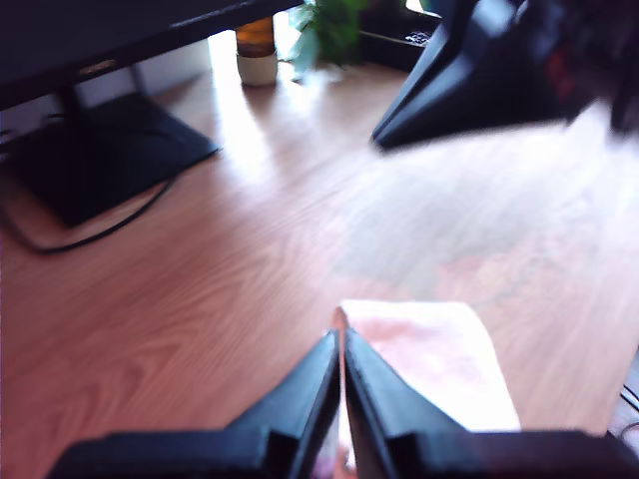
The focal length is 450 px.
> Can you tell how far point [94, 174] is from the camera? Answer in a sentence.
The estimated depth of point [94, 174] from the camera is 0.465 m.
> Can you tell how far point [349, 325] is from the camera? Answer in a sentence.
The estimated depth of point [349, 325] from the camera is 0.348 m.
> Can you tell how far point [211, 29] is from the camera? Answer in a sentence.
The estimated depth of point [211, 29] from the camera is 0.473 m.
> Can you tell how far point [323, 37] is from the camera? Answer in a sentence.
The estimated depth of point [323, 37] from the camera is 0.644 m.
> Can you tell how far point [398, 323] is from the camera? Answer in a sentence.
The estimated depth of point [398, 323] from the camera is 0.347 m.
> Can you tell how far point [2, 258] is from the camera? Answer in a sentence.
The estimated depth of point [2, 258] from the camera is 0.394 m.
